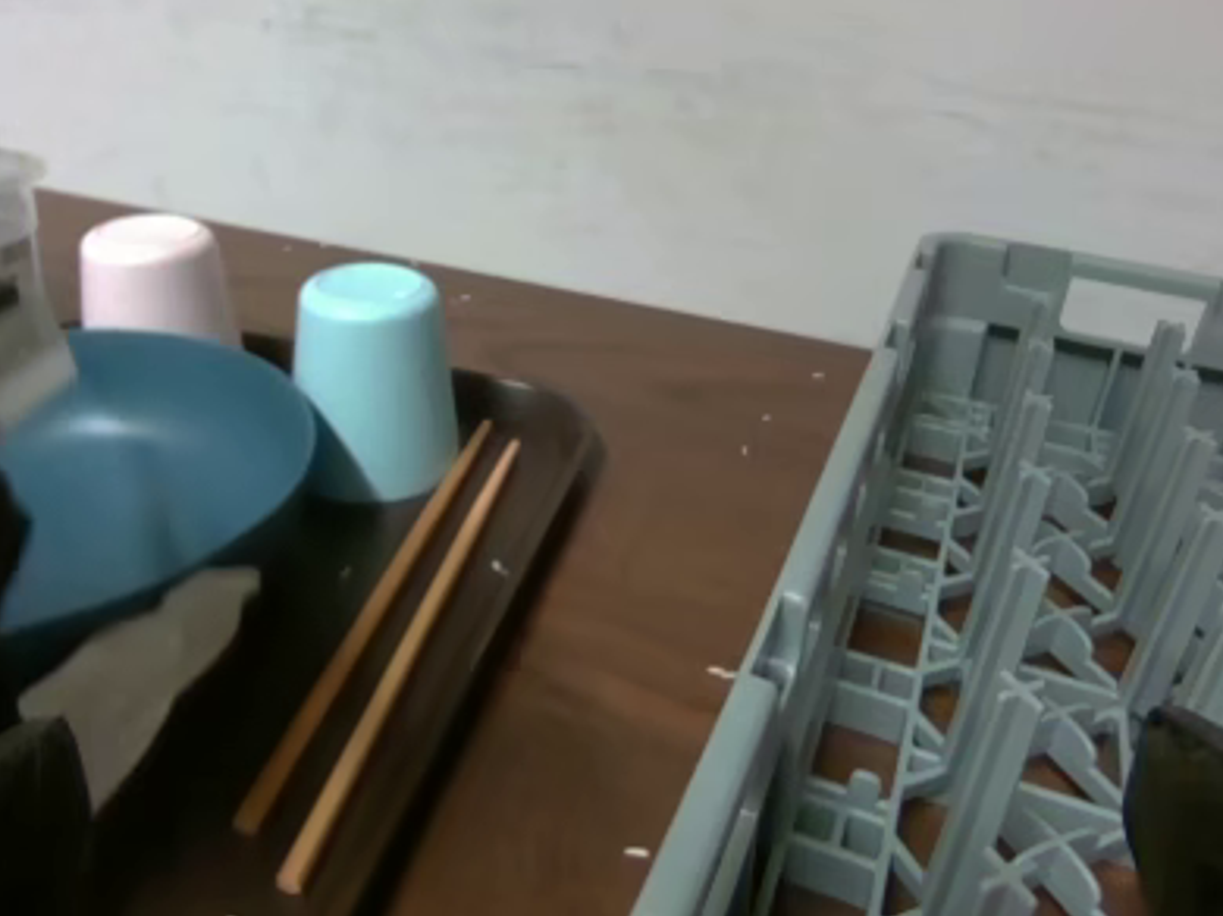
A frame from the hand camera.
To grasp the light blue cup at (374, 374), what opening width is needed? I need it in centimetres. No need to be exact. 6 centimetres.
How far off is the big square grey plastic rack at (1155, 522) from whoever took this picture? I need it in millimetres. 364 millimetres.
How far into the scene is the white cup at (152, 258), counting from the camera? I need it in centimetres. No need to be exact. 44 centimetres.
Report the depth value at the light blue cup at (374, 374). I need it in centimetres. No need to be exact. 41 centimetres.
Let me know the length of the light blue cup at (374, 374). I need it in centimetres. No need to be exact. 10 centimetres.
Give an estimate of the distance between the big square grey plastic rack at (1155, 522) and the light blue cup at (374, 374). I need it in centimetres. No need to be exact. 30 centimetres.
